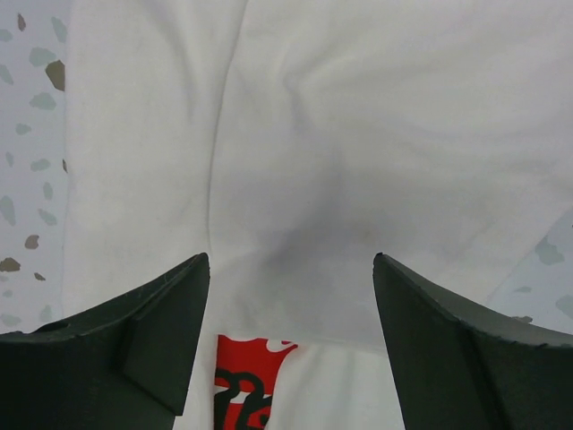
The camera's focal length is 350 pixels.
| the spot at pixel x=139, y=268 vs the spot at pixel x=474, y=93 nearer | spot at pixel x=474, y=93 |
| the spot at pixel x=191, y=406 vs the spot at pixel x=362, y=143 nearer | spot at pixel x=362, y=143 |
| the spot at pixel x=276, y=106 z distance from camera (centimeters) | 18.7 |
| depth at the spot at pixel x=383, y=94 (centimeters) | 17.8 |
